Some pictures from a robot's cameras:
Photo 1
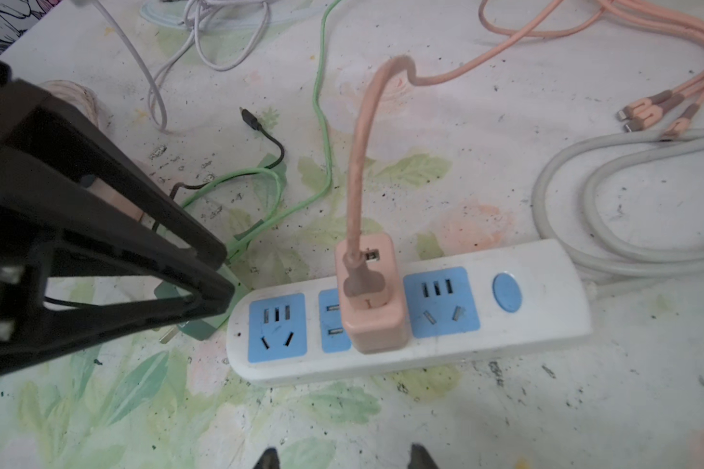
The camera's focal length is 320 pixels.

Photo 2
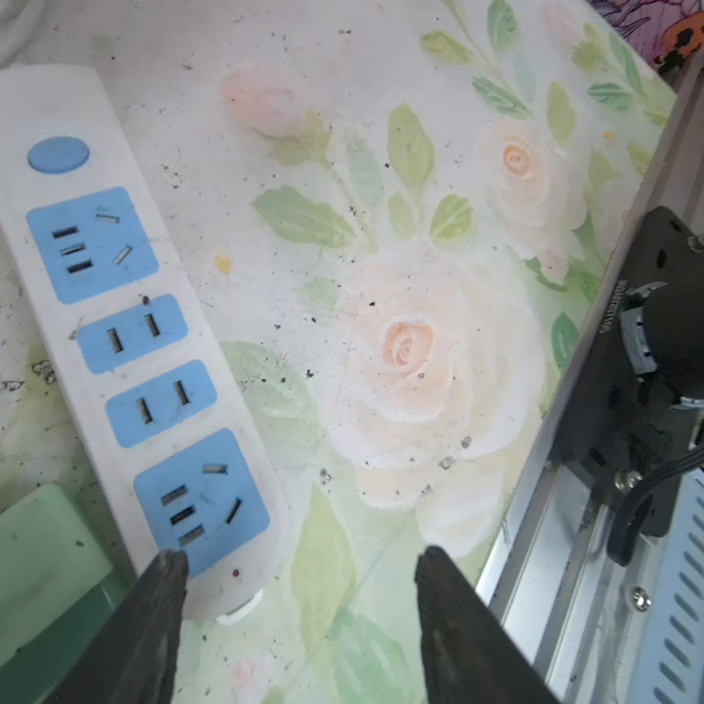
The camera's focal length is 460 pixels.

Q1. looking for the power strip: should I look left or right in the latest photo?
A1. Left

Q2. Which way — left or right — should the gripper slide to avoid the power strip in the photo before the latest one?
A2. Left

